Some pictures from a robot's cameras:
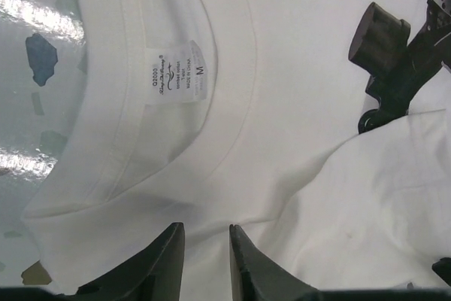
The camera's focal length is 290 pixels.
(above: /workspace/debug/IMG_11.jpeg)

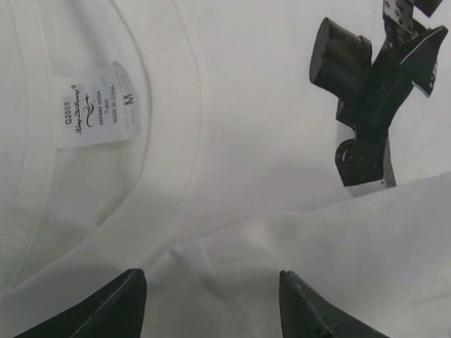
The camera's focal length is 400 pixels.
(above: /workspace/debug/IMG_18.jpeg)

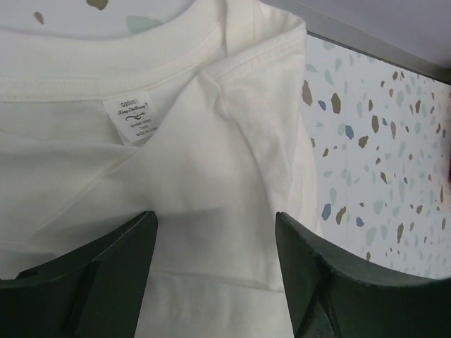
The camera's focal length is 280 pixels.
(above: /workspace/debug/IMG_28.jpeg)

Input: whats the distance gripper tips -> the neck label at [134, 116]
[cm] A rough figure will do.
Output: It's 7 cm.
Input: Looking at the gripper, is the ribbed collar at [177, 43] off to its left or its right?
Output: Left, I think.
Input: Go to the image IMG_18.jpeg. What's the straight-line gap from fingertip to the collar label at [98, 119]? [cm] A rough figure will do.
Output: About 7 cm.
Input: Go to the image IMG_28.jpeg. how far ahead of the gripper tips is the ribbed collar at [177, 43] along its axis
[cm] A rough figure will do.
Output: 8 cm or so.
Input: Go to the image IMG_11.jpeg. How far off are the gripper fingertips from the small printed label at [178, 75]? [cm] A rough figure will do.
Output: Estimated at 8 cm.
